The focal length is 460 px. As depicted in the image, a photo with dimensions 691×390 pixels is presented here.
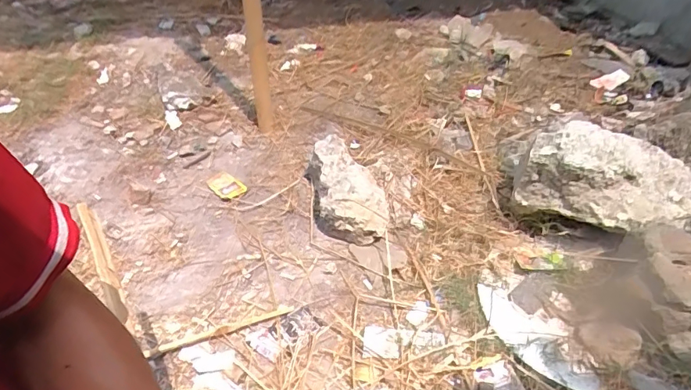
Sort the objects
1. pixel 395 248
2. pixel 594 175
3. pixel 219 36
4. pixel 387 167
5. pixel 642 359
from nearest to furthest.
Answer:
pixel 642 359
pixel 594 175
pixel 395 248
pixel 387 167
pixel 219 36

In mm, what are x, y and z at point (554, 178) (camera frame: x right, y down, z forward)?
(429, -34, 938)

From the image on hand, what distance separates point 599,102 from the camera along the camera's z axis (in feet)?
4.77

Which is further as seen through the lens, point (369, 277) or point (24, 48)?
point (24, 48)

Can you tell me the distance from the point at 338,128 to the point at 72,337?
1.08m

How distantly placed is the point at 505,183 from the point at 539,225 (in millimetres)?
200

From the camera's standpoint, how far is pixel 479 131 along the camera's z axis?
129.5 centimetres

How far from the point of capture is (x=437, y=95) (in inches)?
58.77

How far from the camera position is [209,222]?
1.09 metres

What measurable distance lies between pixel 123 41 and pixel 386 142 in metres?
1.02

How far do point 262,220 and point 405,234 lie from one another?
34.3 centimetres

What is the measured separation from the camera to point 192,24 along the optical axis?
171.9 cm

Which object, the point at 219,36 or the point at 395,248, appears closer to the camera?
the point at 395,248

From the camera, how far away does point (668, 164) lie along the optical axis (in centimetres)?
99.1

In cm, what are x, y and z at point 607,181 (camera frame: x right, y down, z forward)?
(52.6, -2.7, 91.7)

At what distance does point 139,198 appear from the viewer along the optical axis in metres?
1.11

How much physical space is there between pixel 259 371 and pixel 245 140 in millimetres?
682

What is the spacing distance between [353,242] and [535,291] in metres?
0.39

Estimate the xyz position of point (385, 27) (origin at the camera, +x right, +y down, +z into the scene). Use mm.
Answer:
(155, -641, 1757)

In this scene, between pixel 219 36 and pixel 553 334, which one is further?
pixel 219 36

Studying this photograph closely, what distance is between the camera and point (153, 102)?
4.594 ft

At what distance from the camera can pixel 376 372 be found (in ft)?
2.63

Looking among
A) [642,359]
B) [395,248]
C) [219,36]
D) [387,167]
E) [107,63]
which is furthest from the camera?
[219,36]
